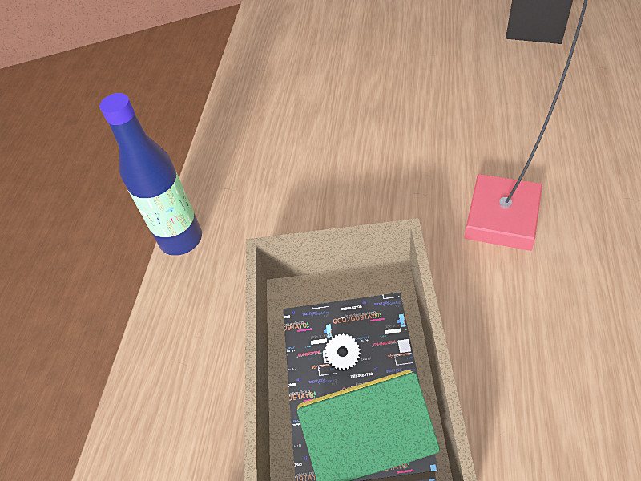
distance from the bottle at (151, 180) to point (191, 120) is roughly 1777 millimeters
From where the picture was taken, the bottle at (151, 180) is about 660 millimeters away.
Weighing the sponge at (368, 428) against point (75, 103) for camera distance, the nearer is the sponge at (368, 428).
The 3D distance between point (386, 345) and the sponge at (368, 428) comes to 116 millimeters.
